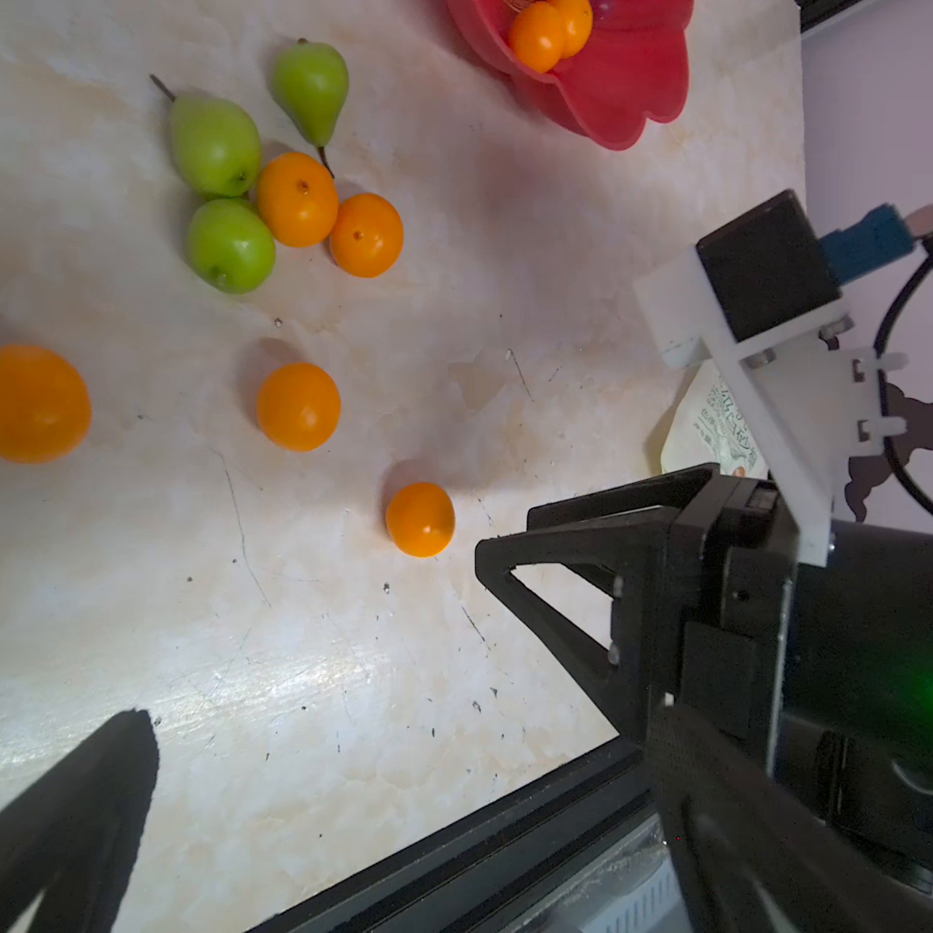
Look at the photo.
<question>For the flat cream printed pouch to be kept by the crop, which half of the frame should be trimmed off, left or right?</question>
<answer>Left</answer>
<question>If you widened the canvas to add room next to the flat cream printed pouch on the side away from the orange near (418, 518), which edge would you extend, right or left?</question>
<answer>Right</answer>
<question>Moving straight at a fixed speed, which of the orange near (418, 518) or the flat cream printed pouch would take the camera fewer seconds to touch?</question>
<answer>The orange</answer>
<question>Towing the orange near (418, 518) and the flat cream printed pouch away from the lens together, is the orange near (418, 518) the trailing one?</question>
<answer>Yes</answer>
